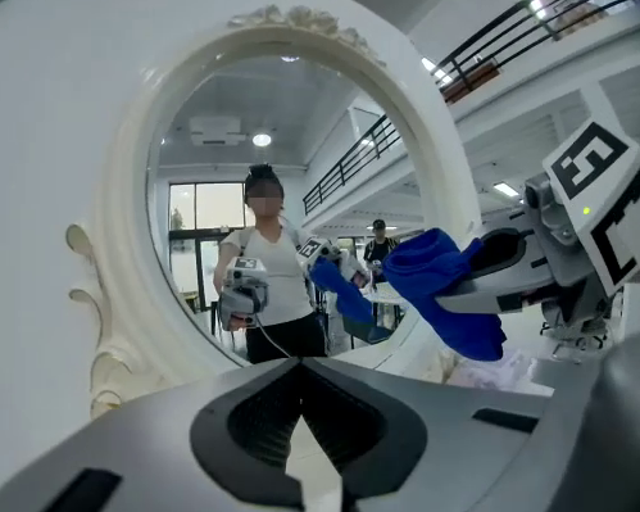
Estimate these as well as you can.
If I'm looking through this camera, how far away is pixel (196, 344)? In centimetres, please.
15.7
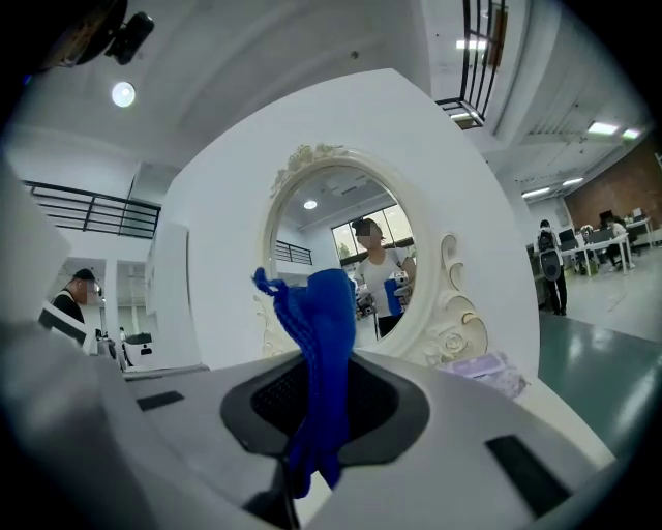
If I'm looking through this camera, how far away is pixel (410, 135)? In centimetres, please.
34.7
